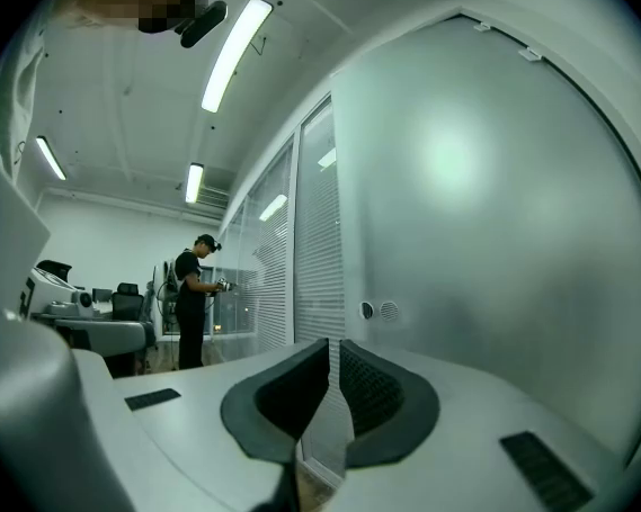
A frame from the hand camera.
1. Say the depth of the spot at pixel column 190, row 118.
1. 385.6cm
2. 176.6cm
2
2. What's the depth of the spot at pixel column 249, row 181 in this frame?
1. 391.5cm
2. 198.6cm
2
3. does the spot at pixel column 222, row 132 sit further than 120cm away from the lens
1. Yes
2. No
1
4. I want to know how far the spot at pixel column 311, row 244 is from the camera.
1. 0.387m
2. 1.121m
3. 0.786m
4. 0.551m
3
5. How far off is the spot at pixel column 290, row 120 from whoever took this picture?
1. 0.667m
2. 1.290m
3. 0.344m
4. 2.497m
2
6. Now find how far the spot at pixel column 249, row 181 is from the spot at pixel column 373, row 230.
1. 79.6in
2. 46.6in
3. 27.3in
1
